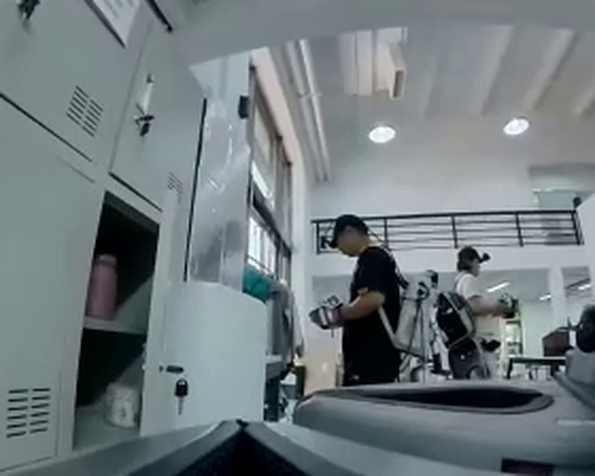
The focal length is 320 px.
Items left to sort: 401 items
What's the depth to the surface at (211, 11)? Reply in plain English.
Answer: Close to 1.57 m.
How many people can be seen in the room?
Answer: Two
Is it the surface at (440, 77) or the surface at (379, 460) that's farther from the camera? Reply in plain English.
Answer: The surface at (440, 77) is more distant.
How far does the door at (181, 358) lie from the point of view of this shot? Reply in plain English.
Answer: It's 0.69 m away.
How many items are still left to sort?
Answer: 401 items
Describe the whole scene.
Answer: Pale metal lockers stand on the left of a bright indoor room, with one compartment open and holding a few items. Further back, people wearing caps stand looking at things in their hands. Behind them is an upper level with a dark railing, under a white ceiling with round lights.
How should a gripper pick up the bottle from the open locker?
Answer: Grip its sides gently, keeping it upright
